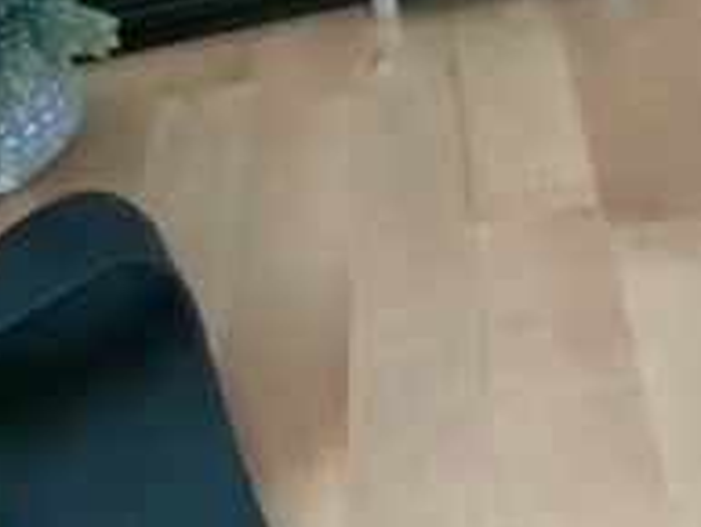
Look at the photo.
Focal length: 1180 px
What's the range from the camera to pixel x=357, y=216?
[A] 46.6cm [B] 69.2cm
A

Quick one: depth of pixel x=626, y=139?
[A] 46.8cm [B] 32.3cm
A

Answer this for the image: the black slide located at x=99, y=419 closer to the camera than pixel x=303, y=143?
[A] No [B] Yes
B

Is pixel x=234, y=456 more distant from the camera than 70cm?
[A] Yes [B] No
B

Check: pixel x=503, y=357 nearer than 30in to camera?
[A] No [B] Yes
B

